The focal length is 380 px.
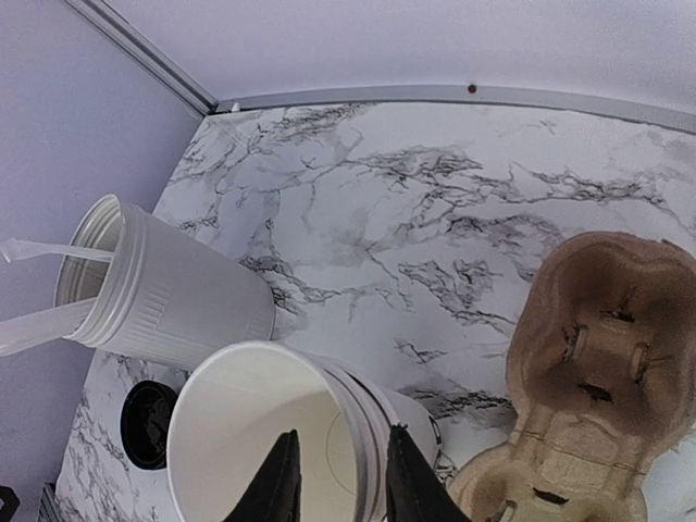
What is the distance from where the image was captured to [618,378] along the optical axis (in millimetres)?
159

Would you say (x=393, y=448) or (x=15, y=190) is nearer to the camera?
(x=393, y=448)

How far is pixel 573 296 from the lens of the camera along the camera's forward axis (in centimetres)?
17.4

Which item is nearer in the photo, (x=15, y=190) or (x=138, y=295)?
(x=138, y=295)

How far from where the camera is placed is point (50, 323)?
0.563 ft

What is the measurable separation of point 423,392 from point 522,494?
93 mm

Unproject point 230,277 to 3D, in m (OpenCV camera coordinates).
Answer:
(-0.084, 0.015, 0.282)

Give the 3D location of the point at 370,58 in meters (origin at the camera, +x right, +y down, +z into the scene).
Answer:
(0.032, -0.204, 0.347)

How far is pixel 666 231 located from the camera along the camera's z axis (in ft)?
0.593

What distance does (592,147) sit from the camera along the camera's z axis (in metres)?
0.227

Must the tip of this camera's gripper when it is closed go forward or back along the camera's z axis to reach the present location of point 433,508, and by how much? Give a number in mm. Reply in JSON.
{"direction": "back", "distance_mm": 35}

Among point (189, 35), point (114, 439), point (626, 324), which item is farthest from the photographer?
point (189, 35)

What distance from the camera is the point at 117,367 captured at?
415 mm

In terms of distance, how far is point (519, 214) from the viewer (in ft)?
0.792

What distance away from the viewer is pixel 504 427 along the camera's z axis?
0.195m

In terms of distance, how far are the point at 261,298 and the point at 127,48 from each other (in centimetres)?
44.1

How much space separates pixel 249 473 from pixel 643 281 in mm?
209

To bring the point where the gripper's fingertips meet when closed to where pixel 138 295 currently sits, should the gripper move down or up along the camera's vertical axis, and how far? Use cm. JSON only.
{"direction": "up", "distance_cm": 2.9}

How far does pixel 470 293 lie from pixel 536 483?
130 mm

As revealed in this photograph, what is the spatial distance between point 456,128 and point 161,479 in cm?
43.8

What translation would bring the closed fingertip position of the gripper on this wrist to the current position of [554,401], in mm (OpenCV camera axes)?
(103, 18, 59)

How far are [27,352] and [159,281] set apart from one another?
409 millimetres

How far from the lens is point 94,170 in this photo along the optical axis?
1.515 feet

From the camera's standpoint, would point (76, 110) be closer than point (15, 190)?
No

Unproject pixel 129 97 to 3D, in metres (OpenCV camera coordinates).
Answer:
(-0.321, -0.246, 0.478)

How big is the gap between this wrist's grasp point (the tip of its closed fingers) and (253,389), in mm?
65

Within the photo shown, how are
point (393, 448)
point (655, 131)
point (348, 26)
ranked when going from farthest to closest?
point (348, 26), point (655, 131), point (393, 448)
